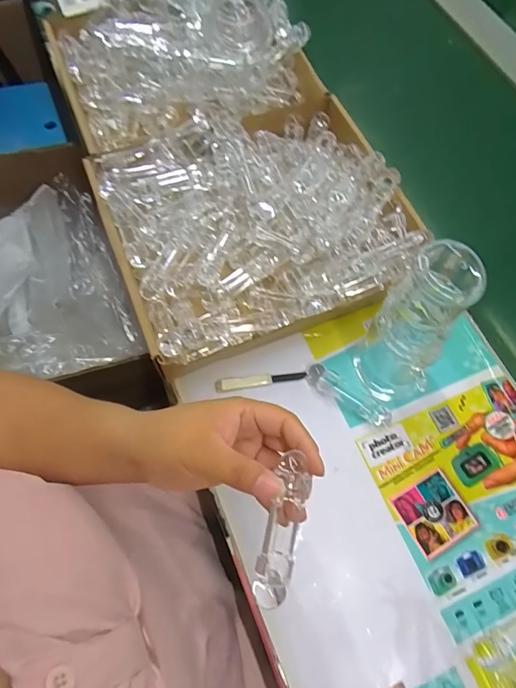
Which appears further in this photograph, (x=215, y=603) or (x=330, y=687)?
(x=215, y=603)

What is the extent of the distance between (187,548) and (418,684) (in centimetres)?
23.9

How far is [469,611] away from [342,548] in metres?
0.120

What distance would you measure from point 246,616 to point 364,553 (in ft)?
0.542

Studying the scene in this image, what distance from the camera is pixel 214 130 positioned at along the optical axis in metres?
0.496

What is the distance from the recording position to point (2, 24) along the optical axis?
97.6 cm

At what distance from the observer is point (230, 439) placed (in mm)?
283

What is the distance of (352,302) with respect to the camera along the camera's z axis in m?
0.428

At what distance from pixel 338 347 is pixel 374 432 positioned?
0.098m

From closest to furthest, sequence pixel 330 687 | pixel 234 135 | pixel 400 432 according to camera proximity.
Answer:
pixel 330 687
pixel 400 432
pixel 234 135

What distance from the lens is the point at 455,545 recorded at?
0.375 m

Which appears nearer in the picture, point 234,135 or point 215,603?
point 215,603

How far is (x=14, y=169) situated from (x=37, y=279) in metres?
0.248

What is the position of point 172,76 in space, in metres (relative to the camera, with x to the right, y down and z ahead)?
(-0.104, -0.341, 0.579)

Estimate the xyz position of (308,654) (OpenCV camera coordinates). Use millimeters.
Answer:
(45, 260, 343)

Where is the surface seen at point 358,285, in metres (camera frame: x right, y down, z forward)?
(0.108, -0.059, 0.444)

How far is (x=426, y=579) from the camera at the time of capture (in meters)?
0.364

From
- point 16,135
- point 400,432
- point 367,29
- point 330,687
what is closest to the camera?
point 330,687

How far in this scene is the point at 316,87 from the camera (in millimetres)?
563

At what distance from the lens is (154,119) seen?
57.6cm

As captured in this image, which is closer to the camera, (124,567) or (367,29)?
(124,567)

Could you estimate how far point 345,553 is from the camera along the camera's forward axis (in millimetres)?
376

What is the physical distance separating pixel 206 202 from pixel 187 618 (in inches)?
16.65
